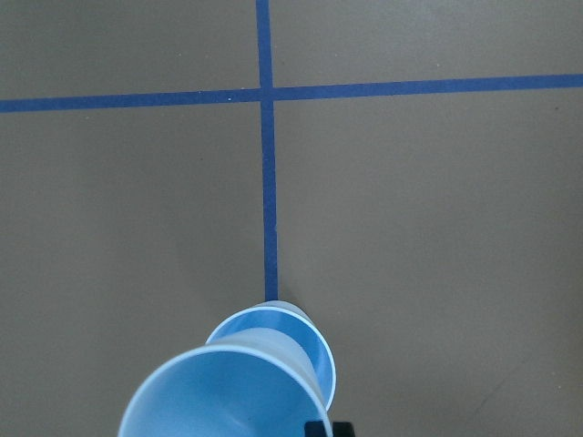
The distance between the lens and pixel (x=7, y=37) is 33.1 centimetres.
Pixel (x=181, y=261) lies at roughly 32.0 centimetres from the camera.
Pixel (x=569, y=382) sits 30.5 centimetres from the camera.
